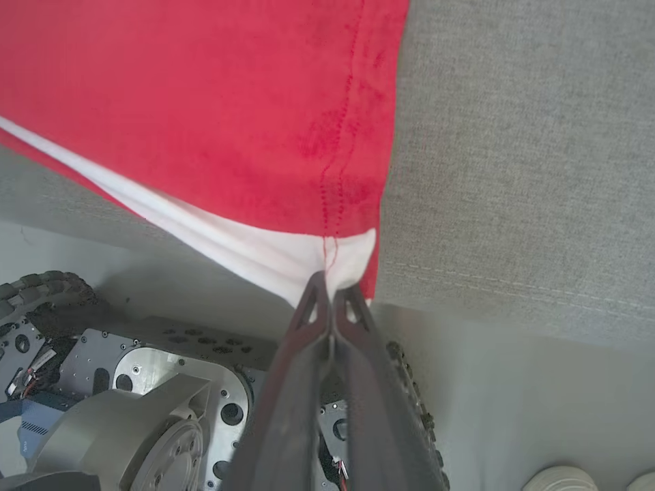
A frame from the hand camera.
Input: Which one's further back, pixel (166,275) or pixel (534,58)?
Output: pixel (166,275)
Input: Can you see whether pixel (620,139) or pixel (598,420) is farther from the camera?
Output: pixel (598,420)
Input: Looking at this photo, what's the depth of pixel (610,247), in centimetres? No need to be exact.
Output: approximately 13 centimetres
